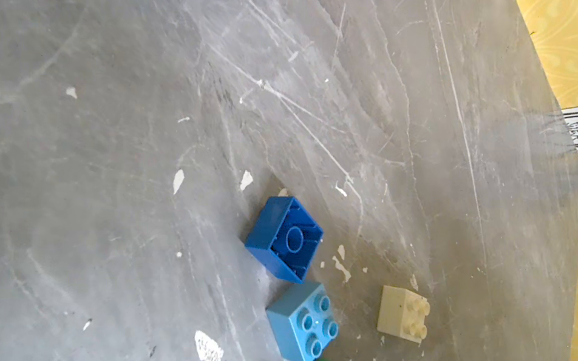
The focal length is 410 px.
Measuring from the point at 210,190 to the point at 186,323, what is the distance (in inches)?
2.46

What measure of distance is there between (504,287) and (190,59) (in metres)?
0.451

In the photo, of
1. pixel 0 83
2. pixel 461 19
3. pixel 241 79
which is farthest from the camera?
pixel 461 19

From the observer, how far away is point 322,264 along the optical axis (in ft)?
0.875

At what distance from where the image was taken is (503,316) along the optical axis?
0.492 meters

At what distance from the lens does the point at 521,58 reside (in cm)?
57.8

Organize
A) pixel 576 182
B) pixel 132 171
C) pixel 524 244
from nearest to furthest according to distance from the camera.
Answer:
pixel 132 171
pixel 524 244
pixel 576 182

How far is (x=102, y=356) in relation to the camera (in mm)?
160

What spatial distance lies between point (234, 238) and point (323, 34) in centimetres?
14.3

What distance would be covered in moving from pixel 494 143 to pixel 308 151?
0.318m

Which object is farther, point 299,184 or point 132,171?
point 299,184

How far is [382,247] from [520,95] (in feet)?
1.198

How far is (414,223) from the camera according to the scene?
1.163ft

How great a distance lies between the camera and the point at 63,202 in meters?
0.151

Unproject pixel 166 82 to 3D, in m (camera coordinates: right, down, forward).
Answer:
(-0.059, -0.044, 0.188)

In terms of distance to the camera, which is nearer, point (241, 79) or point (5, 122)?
point (5, 122)

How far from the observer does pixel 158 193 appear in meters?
0.183

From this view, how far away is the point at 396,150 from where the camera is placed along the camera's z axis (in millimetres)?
339

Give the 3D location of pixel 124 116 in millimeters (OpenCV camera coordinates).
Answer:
(-73, -27, 172)

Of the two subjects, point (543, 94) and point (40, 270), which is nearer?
point (40, 270)

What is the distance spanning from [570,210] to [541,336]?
0.233 metres

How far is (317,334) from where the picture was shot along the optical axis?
0.231 metres

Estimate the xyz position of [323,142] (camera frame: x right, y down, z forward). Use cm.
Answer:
(2.0, -2.3, 27.2)
